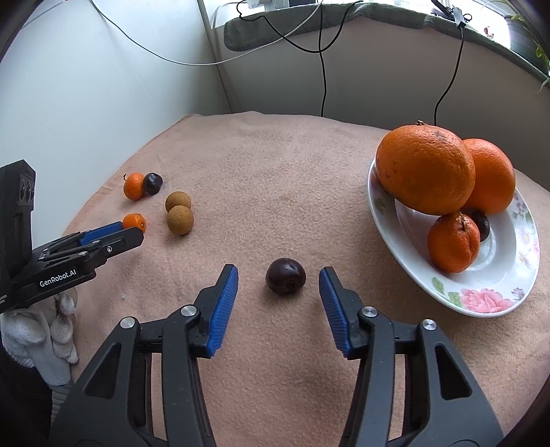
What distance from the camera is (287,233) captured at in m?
0.161

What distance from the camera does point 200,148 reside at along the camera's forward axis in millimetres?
280

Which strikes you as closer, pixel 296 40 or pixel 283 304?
pixel 283 304

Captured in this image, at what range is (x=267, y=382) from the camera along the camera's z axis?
0.305 feet

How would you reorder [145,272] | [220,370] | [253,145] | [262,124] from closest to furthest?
1. [220,370]
2. [145,272]
3. [253,145]
4. [262,124]

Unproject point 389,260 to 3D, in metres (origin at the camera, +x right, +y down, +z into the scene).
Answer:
(0.078, 0.030, 0.130)

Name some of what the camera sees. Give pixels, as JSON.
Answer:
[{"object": "plate", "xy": [457, 303]}]

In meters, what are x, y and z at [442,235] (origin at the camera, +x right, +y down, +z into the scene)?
(0.103, 0.011, 0.102)

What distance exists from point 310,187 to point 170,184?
171 millimetres

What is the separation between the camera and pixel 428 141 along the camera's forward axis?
0.088 meters

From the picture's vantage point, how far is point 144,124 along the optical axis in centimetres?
31.5

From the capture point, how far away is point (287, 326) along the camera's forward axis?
115mm

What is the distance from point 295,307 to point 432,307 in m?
0.092

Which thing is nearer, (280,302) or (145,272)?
(280,302)

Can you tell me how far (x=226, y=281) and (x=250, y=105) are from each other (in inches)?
18.96

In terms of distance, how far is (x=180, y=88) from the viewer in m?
0.357

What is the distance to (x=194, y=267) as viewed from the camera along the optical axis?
0.506 ft

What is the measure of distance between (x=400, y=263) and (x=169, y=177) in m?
0.267
